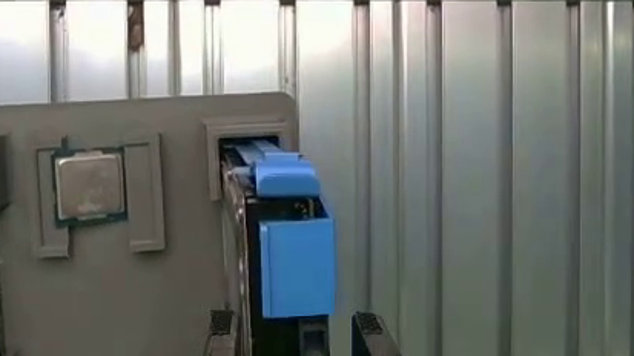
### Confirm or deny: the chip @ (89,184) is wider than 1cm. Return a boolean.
True

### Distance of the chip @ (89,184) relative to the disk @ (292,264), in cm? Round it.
16cm.

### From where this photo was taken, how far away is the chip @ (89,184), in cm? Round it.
30cm.

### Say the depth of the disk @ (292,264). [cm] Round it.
16cm.

